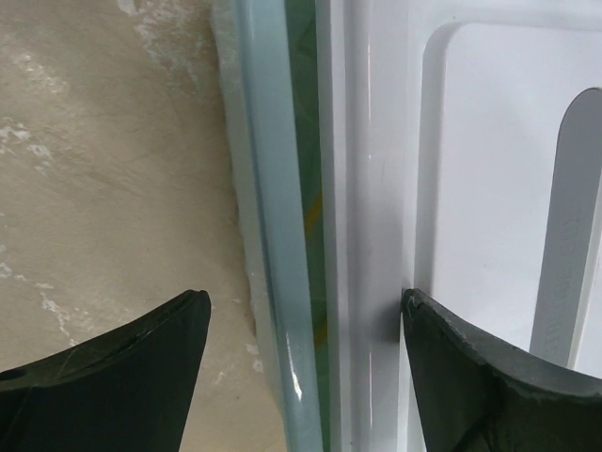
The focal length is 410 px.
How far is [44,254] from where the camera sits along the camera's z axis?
0.234 m

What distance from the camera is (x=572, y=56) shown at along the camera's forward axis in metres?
0.137

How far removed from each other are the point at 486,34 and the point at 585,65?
0.048 metres

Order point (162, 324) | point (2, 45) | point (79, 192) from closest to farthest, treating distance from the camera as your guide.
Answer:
point (162, 324), point (2, 45), point (79, 192)

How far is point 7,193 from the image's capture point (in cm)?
21.9

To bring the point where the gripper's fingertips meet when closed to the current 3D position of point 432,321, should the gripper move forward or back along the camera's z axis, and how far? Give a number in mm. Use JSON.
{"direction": "back", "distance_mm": 39}

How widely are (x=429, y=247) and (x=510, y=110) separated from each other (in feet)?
0.180

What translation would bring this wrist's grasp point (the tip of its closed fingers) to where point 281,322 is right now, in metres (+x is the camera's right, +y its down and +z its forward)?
(-0.008, 0.006, -0.011)

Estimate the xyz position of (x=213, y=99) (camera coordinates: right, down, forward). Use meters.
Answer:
(-0.052, -0.076, 0.247)

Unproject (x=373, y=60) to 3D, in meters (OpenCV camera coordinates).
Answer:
(0.021, -0.046, 0.113)

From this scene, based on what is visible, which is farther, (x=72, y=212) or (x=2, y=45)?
(x=72, y=212)

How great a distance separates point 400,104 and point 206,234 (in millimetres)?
179

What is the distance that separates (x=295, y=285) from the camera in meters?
0.133

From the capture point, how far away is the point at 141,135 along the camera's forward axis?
0.237 metres

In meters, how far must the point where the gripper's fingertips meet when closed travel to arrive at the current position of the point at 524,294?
0.092

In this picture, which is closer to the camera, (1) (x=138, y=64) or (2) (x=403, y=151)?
(2) (x=403, y=151)

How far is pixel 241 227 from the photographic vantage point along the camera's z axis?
10.87 inches

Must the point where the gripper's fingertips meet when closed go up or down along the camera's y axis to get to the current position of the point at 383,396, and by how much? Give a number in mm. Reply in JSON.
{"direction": "down", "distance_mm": 35}

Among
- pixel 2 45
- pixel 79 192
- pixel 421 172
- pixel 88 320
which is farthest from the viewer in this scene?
pixel 88 320

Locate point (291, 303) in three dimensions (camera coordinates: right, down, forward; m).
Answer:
(-0.003, 0.026, 0.135)

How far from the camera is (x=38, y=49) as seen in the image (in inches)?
8.21

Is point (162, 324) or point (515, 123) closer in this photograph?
point (162, 324)

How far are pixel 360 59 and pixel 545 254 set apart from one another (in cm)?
11.3

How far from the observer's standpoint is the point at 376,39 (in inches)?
4.40

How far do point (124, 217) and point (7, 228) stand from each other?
2.24 inches

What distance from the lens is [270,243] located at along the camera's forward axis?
0.128 meters

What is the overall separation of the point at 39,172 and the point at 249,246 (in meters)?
0.127
